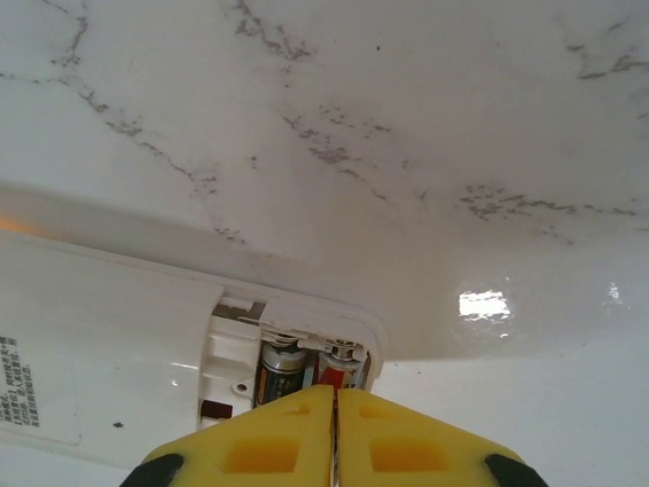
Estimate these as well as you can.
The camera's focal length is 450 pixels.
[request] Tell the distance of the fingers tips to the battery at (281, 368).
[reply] 0.015 m
